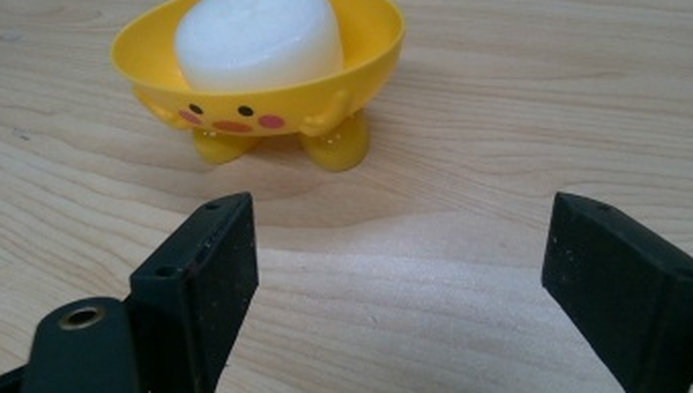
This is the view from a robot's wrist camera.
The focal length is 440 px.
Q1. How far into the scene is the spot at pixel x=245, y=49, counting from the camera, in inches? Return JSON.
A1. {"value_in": 6.4}

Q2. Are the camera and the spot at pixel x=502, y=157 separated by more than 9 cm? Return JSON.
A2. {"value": true}

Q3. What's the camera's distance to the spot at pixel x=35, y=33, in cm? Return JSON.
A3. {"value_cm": 33.8}

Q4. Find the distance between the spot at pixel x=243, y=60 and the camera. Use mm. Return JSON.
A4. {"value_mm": 162}

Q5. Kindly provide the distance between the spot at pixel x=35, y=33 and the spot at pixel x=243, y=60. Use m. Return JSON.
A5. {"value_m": 0.271}

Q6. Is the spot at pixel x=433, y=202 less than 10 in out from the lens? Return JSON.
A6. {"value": true}

